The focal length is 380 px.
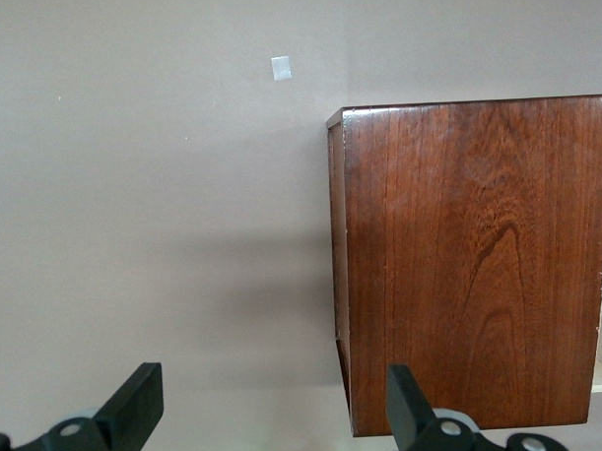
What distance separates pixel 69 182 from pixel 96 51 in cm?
18.9

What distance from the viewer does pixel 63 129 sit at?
542 millimetres

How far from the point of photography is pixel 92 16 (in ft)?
1.686

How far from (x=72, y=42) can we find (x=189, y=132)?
19.6 cm

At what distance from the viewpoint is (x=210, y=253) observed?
580 mm

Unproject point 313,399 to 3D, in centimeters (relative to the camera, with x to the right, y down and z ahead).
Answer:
(2.1, 29.0, 63.2)

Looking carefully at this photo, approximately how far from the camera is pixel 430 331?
0.385 metres

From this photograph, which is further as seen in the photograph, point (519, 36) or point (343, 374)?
point (519, 36)

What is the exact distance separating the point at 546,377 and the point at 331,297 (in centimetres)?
29.3

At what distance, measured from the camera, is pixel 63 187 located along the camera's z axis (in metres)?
0.558

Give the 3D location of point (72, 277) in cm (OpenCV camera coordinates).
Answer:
(-35.4, 8.0, 58.6)

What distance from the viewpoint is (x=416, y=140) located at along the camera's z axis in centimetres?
34.6

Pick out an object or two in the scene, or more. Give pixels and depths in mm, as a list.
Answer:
- box (474,255): 369 mm

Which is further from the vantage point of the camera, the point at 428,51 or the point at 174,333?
the point at 174,333

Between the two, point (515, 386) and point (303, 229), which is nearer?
point (515, 386)

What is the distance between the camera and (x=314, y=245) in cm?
58.0

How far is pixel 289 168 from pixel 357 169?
0.218 meters

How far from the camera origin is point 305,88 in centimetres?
53.5
